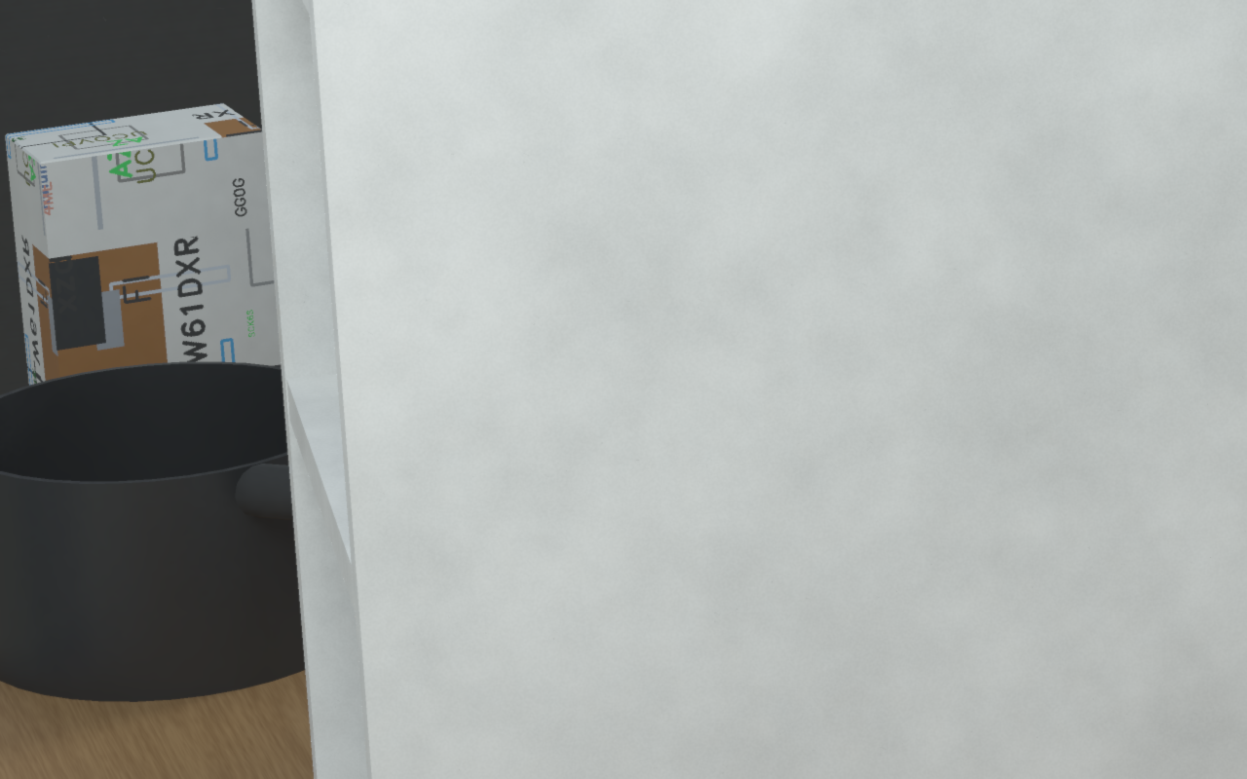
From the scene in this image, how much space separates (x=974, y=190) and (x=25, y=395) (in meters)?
0.711

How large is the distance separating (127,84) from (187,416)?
557 mm

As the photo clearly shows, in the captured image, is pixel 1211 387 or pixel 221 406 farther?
pixel 221 406

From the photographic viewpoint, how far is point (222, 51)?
8.450ft

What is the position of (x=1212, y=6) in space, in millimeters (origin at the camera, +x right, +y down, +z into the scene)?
(177, -115, 1404)

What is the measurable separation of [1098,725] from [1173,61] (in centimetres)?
21.3

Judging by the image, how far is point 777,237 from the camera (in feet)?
4.601

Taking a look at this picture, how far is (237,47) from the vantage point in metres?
2.577

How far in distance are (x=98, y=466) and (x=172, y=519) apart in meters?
0.166

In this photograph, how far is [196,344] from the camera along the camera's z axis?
212.7 cm

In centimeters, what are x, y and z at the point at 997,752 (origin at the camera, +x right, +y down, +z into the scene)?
(11.7, 11.4, 146.2)

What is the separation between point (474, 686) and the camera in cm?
142.7

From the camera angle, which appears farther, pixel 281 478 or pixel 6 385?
pixel 6 385

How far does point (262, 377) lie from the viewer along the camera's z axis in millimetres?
2029

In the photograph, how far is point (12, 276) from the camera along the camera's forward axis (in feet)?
8.454

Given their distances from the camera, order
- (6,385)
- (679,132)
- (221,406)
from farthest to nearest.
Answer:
1. (6,385)
2. (221,406)
3. (679,132)

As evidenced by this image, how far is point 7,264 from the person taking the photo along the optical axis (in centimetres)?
257.4
